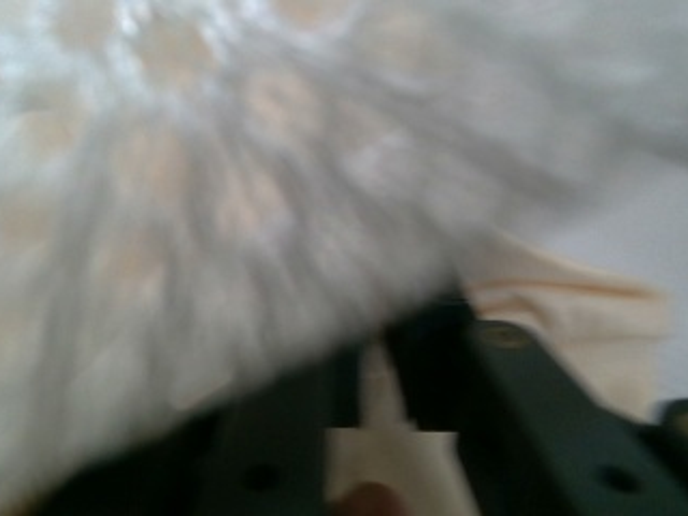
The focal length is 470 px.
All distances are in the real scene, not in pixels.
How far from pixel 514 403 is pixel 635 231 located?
0.099 metres

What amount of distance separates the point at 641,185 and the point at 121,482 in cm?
15.1

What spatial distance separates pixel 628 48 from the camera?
18.4 centimetres

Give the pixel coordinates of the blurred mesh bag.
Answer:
(192, 162)

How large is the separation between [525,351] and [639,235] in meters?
0.086

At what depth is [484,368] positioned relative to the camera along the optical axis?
0.214 feet

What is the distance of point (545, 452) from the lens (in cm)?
5.0

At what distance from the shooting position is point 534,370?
6.4 centimetres

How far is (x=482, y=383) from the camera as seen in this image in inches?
2.57

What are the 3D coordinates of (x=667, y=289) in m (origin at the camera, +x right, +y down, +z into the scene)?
(0.083, 0.008, 0.122)

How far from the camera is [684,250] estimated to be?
129mm

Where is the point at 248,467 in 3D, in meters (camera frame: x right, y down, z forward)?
(-0.011, 0.023, 0.051)

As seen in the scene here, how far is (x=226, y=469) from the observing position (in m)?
0.050

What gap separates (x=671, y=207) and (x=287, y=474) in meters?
0.137

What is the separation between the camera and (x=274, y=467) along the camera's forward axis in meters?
0.051
